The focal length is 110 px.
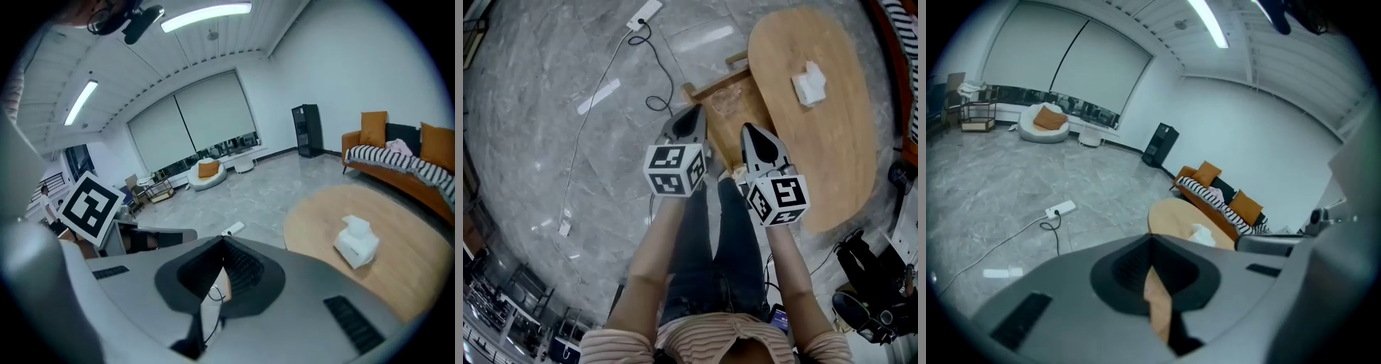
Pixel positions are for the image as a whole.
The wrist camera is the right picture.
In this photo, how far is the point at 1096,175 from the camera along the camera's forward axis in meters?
1.24

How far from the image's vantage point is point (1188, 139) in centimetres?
228.6

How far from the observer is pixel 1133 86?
2105mm

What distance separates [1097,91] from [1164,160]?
2.28 m

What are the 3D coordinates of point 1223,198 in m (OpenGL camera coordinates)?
(1.158, -0.261, -1.548)

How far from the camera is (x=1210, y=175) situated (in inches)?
69.82

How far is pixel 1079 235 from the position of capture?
59.2 centimetres

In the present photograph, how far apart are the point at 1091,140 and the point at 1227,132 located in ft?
8.50

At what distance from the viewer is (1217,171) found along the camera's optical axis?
1.79 metres

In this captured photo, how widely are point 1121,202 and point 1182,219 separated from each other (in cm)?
73.2

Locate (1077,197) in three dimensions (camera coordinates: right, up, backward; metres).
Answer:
(-0.658, -0.128, -0.827)

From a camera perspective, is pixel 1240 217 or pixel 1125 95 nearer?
pixel 1240 217

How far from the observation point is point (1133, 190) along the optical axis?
4.510ft

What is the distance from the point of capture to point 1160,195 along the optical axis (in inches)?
62.69

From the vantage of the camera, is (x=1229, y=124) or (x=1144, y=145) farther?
(x=1144, y=145)

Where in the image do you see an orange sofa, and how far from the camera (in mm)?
(1213, 207), 1323 mm

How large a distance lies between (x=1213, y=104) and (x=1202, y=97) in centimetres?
37.9

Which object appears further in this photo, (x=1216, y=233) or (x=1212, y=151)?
(x=1212, y=151)
